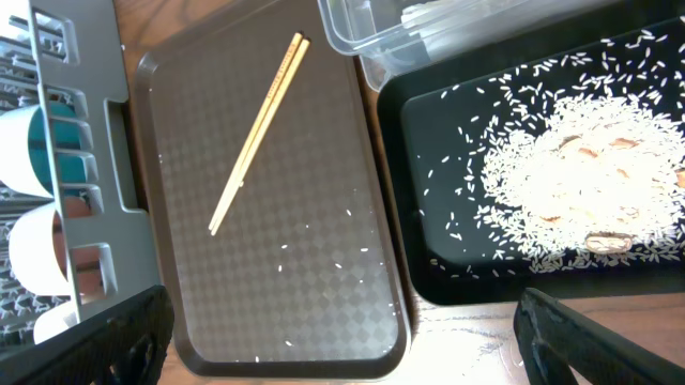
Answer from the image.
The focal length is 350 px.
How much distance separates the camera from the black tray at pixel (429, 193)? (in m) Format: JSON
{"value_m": 0.311}

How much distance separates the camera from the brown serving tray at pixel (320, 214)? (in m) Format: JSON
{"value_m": 0.353}

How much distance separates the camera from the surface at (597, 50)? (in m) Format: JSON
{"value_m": 0.258}

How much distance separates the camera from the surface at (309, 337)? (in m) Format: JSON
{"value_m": 0.359}

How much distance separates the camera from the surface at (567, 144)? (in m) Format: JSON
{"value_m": 0.266}

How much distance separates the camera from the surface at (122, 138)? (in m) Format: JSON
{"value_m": 0.453}

